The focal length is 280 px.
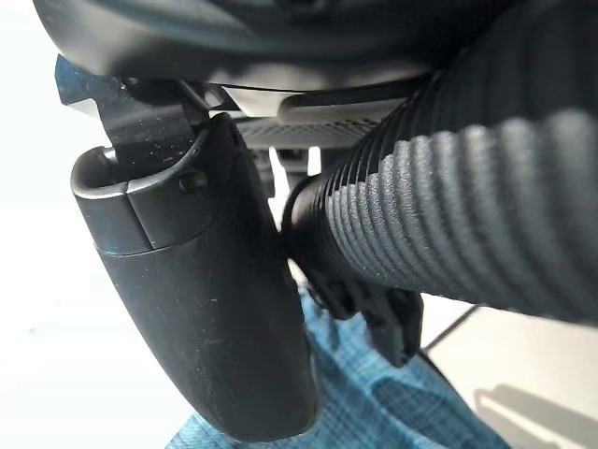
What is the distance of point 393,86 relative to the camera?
0.056 meters

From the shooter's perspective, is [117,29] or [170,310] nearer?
[117,29]

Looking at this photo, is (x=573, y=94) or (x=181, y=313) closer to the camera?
(x=573, y=94)

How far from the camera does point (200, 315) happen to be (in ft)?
0.249

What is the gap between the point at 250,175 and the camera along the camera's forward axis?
0.080 metres

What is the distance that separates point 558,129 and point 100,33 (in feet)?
0.224

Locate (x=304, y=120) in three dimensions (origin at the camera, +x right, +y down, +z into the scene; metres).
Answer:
(0.002, -0.030, 0.074)

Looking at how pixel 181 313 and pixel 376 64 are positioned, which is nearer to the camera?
pixel 376 64

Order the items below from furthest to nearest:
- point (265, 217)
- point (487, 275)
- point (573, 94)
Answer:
point (265, 217), point (487, 275), point (573, 94)

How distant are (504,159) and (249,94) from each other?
5.1 cm

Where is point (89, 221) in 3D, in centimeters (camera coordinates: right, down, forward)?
(-4.9, -0.3, 6.6)

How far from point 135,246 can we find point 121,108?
3.1 cm

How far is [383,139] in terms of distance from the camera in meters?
0.063

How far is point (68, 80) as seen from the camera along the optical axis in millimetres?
62

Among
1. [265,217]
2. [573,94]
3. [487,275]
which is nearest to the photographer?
[573,94]

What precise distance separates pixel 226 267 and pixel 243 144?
3.5cm

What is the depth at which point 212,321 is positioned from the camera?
7.8 centimetres

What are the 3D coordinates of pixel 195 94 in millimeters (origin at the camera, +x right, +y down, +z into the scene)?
(-23, -32, 64)

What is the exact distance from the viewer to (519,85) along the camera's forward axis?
3.6 cm

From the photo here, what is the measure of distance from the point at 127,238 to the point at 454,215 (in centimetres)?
7.0

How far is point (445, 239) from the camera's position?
0.062 metres

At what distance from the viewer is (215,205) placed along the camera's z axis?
2.69 inches

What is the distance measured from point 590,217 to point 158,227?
0.081 m
